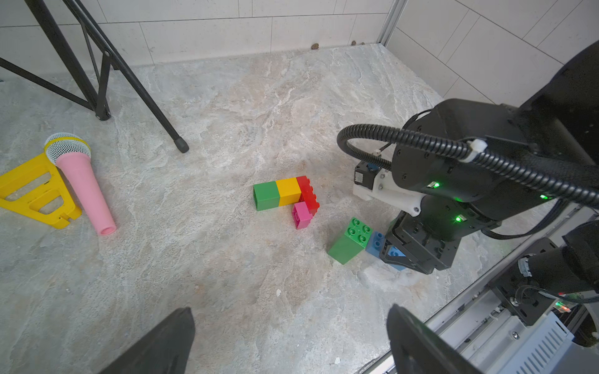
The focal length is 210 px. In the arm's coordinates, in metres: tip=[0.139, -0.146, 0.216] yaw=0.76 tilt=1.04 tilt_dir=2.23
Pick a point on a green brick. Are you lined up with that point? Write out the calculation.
Green brick: pixel (267, 196)
Where the gripper would land if it went straight down: (265, 329)
Offset right in the image ≈ -0.009 m
Offset up in the image ≈ 0.170 m
Image right, in the arm's axes = (cos(yaw), sin(yaw)) = (cos(0.76), sin(0.76)) = (0.725, 0.689)
Image up, in the arm's axes = (-sin(yaw), cos(yaw)) = (-0.689, 0.725)
Move = offset right × image right + offset up × image up = -0.009 × (0.725, 0.689) + 0.170 × (-0.689, 0.725) = (-0.124, 0.117) m
Target = tip + move = (0.139, -0.146) + (-0.124, 0.117) = (0.015, -0.029) m
Distance to move = √((-0.124)² + 0.117²) = 0.170 m
Lined up (within 0.02 m)? 0.170 ≥ 0.02, so no
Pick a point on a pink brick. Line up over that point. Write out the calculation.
Pink brick: pixel (302, 216)
Where the gripper would land if it went straight down: (265, 329)
Offset right in the image ≈ 0.049 m
Offset up in the image ≈ 0.143 m
Image right, in the arm's axes = (cos(yaw), sin(yaw)) = (cos(0.76), sin(0.76)) = (0.725, 0.689)
Image up, in the arm's axes = (-sin(yaw), cos(yaw)) = (-0.689, 0.725)
Move = offset right × image right + offset up × image up = 0.049 × (0.725, 0.689) + 0.143 × (-0.689, 0.725) = (-0.063, 0.137) m
Target = tip + move = (0.139, -0.146) + (-0.063, 0.137) = (0.076, -0.009) m
Distance to move = √((-0.063)² + 0.137²) = 0.151 m
Lined up to begin with (within 0.02 m)? 0.151 ≥ 0.02, so no
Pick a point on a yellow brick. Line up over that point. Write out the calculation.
Yellow brick: pixel (288, 186)
Where the gripper would land if it went straight down: (265, 329)
Offset right in the image ≈ 0.025 m
Offset up in the image ≈ 0.193 m
Image right, in the arm's axes = (cos(yaw), sin(yaw)) = (cos(0.76), sin(0.76)) = (0.725, 0.689)
Image up, in the arm's axes = (-sin(yaw), cos(yaw)) = (-0.689, 0.725)
Move = offset right × image right + offset up × image up = 0.025 × (0.725, 0.689) + 0.193 × (-0.689, 0.725) = (-0.115, 0.157) m
Target = tip + move = (0.139, -0.146) + (-0.115, 0.157) = (0.024, 0.011) m
Distance to move = √((-0.115)² + 0.157²) = 0.195 m
Lined up to begin with (within 0.02 m)? 0.195 ≥ 0.02, so no
